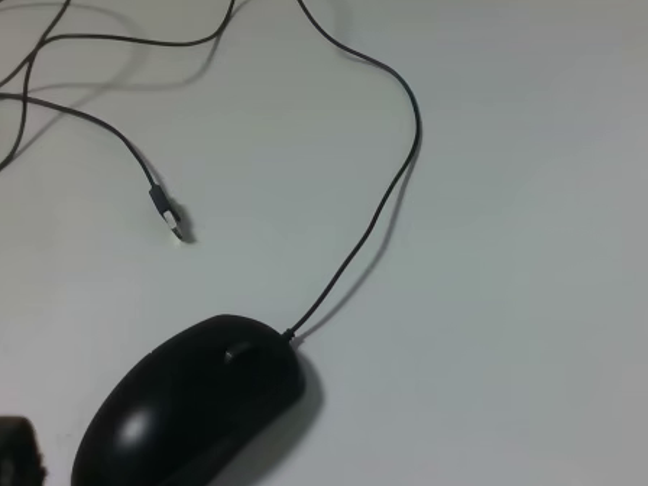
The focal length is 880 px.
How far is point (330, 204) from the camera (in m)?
0.488
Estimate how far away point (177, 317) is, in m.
0.445
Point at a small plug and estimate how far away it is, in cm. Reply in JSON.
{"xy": [156, 191], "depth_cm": 48.0}
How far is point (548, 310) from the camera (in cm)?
43.9
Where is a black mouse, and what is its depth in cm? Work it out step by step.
Pixel: (210, 386)
Opposite edges: (132, 370), (222, 468)
Apparent span = √((222 − 132)² + (468 − 370)²) = 133 px
Actual span ≈ 5.8 cm
Depth = focal length × actual span ÷ apparent span = 880 × 5.8 ÷ 133 = 38.4 cm
